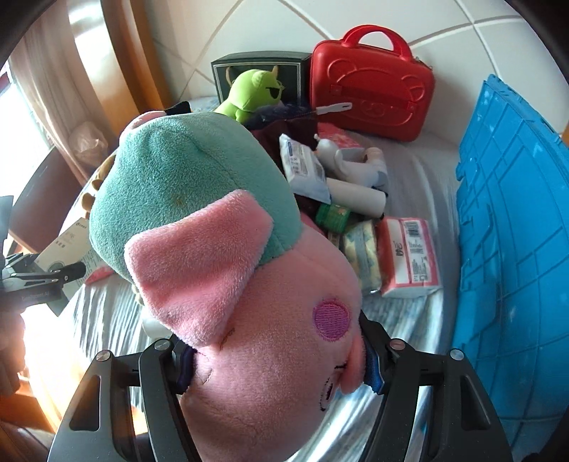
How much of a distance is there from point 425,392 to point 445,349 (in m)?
0.074

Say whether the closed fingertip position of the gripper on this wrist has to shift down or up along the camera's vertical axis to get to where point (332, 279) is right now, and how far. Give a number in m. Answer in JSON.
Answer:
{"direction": "up", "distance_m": 0.021}

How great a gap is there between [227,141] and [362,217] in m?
0.285

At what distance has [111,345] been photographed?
0.262m

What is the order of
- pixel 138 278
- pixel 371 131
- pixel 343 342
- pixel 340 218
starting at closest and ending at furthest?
pixel 138 278 < pixel 343 342 < pixel 340 218 < pixel 371 131

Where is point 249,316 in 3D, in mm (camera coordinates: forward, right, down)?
(73, -11, 26)

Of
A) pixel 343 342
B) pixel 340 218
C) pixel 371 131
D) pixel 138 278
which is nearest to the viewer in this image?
pixel 138 278

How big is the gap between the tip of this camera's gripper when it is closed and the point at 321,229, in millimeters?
196

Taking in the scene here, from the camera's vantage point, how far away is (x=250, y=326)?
72mm

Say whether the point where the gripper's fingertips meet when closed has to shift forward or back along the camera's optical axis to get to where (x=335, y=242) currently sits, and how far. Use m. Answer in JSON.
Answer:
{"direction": "forward", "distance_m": 0.180}

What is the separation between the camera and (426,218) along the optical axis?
0.346 meters

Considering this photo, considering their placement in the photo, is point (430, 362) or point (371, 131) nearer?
point (430, 362)

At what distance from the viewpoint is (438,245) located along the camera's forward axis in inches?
12.61

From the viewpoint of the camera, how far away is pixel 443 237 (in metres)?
0.332

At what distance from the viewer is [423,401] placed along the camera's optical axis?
201 mm

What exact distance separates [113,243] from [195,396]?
2.66 inches

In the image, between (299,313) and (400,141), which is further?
(400,141)

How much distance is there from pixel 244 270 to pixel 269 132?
31.3 cm

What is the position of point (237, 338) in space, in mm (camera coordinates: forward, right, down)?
(70, -15, 34)

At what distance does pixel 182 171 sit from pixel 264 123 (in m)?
0.332

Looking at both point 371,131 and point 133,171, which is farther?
point 371,131

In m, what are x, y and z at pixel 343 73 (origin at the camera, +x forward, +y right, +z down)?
(0.352, 0.132, -0.356)

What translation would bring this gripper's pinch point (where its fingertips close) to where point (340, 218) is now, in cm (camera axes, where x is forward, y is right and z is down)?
(16.3, 8.0, -6.9)

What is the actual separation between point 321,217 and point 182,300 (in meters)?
0.258

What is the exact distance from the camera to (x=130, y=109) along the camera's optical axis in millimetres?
637

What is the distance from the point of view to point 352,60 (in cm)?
32.1

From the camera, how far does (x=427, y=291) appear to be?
10.50 inches
